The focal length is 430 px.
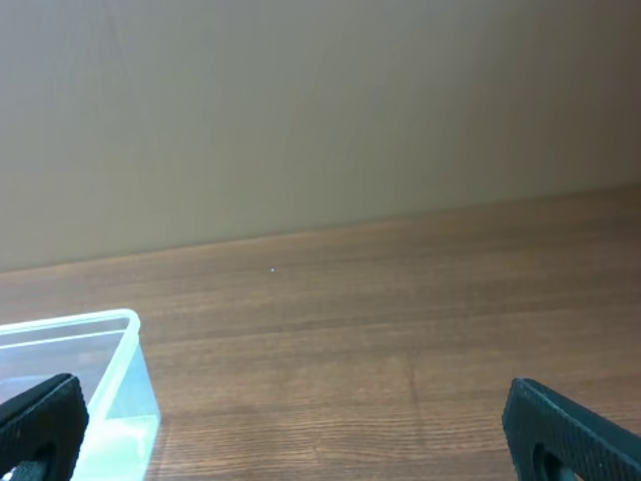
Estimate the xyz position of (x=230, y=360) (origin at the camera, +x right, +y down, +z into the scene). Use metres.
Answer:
(-0.083, 0.110, 0.395)

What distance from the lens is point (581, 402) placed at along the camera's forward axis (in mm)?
313

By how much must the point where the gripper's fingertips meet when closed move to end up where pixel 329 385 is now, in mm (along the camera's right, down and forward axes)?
(12, 84, 259)

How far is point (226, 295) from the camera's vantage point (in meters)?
0.50

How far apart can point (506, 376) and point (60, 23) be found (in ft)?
1.96

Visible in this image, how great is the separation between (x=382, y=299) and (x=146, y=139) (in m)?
0.37

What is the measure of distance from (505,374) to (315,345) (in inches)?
6.26

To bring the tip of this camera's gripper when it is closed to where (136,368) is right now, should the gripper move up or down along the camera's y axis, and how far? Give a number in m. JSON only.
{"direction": "down", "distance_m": 0.051}

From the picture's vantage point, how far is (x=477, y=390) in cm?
33.2

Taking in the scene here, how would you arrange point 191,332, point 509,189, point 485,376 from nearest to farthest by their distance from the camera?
1. point 485,376
2. point 191,332
3. point 509,189

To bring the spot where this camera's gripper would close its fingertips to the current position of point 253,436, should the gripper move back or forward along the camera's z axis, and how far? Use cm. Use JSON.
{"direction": "forward", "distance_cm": 22.2}

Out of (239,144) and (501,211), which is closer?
(239,144)

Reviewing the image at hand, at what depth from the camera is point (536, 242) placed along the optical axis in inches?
20.51

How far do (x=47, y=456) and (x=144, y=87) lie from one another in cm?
53.4

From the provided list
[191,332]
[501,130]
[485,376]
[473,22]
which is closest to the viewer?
[485,376]

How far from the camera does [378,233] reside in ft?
1.96

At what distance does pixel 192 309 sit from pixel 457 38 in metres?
0.45

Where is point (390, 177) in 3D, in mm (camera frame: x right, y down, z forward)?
(95, -87, 602)

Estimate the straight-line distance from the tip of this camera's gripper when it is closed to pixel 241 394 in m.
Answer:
0.28

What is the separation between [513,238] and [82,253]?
602mm

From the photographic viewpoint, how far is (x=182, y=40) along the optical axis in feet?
1.67

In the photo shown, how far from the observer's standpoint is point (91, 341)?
0.32 metres

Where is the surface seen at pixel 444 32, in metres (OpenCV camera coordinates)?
(0.146, -0.247, 0.521)

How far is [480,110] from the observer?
0.56 m

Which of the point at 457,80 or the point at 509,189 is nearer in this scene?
the point at 457,80

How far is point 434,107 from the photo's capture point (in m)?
0.56
